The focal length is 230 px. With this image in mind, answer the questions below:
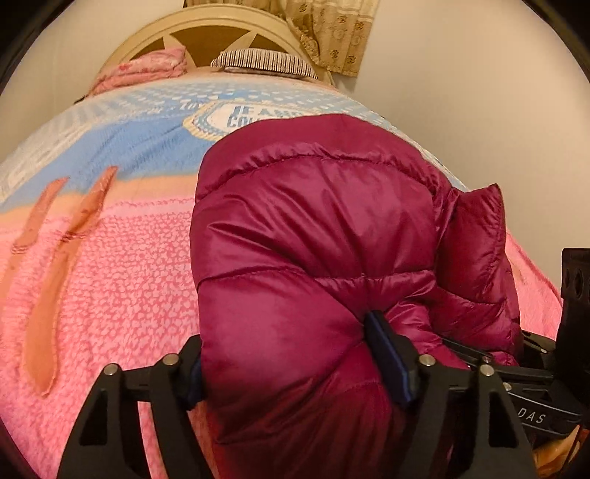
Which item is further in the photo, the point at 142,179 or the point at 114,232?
the point at 142,179

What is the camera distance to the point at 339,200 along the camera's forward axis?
100mm

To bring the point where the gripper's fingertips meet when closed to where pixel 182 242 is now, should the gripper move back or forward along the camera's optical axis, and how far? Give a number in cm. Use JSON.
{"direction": "forward", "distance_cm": 3.5}

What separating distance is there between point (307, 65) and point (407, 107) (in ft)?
3.238

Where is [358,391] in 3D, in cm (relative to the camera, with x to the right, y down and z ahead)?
(2.6, 5.8, 7.9)

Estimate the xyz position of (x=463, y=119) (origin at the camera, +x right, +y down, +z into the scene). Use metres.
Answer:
(1.131, -0.906, 1.022)

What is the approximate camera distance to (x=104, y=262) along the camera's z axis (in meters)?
0.131

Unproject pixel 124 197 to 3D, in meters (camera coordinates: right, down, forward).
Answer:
(-0.189, -0.060, 0.188)

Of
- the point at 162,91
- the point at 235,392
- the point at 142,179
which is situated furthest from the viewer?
the point at 162,91

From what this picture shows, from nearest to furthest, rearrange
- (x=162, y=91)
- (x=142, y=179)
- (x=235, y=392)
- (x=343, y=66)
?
(x=235, y=392) → (x=142, y=179) → (x=162, y=91) → (x=343, y=66)

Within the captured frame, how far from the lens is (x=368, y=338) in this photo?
103 mm

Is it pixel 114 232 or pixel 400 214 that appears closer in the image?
pixel 400 214

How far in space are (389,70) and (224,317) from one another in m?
2.244

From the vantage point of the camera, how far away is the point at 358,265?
0.105 m

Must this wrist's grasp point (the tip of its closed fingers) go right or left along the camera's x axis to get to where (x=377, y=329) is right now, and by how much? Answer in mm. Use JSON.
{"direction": "right", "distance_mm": 38}

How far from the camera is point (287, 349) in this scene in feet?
0.261

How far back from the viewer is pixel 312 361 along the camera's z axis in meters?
0.081

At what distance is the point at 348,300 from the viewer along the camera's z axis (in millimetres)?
105

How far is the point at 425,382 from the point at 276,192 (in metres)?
0.102

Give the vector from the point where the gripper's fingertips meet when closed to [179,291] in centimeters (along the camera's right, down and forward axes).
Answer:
(-7.7, -0.9, 0.3)

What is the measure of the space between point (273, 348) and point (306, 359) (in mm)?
14

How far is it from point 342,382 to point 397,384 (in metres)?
0.023

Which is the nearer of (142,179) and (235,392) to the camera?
(235,392)

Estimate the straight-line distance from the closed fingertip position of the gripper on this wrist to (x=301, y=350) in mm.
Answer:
49

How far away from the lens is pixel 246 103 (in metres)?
0.469

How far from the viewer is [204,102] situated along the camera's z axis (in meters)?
0.438

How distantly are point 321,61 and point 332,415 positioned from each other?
6.183 feet
